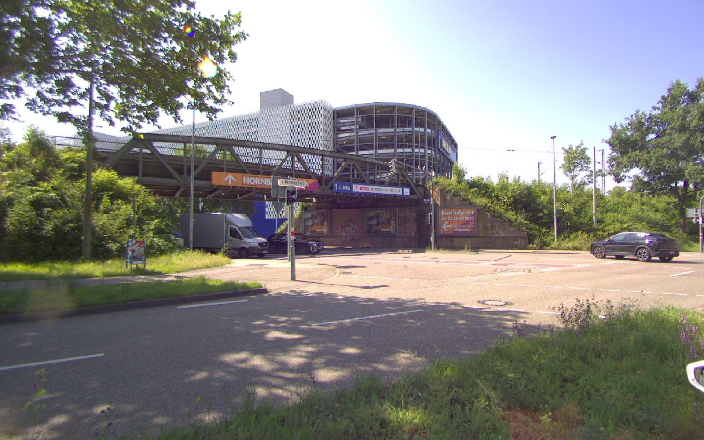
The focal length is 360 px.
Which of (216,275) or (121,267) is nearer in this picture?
(216,275)

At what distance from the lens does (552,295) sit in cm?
879

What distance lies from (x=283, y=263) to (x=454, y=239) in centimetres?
2410

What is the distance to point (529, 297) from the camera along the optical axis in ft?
27.8

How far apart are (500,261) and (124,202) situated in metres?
21.5

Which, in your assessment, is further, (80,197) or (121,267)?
(80,197)

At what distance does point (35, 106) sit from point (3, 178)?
436 inches

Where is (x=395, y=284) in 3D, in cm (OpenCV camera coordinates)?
(124, 184, 1109)

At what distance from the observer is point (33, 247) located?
15711mm

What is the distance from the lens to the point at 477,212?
35940 millimetres

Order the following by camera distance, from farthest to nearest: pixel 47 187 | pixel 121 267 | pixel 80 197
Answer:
1. pixel 80 197
2. pixel 47 187
3. pixel 121 267

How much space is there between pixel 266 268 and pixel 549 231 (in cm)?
3008

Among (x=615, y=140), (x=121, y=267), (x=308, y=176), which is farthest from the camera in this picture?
(x=615, y=140)

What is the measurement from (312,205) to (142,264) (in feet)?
98.8

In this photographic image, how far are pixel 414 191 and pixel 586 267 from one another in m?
23.9

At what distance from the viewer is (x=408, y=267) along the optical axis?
54.0ft

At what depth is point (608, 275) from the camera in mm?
12837

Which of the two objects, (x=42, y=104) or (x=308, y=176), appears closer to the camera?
(x=42, y=104)

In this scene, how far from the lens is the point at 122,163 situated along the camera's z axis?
26215 millimetres

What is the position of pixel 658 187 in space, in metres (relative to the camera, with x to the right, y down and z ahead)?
(45.27, -5.08, 53.79)

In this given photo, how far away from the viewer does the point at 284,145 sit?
1239 inches

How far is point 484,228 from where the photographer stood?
3565cm

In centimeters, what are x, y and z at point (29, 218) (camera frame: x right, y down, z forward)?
(-1448, -17, 1610)
